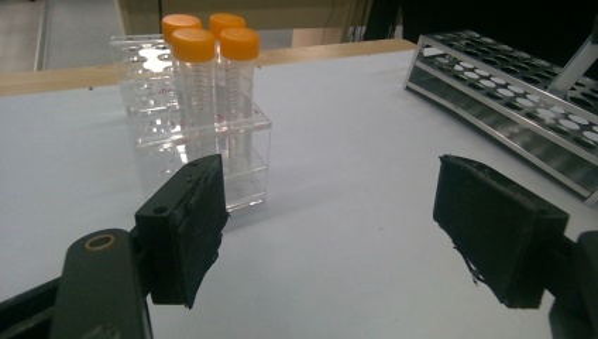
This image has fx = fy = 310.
Operator: How far away from the viewer does the orange cap at (192, 38) sit in cm? Format: JSON
Robot: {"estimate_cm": 15.0}
Operator: How wide is the orange cap at (192, 38) from the gripper's point of view in cm? Format: JSON
Robot: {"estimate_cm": 2.0}
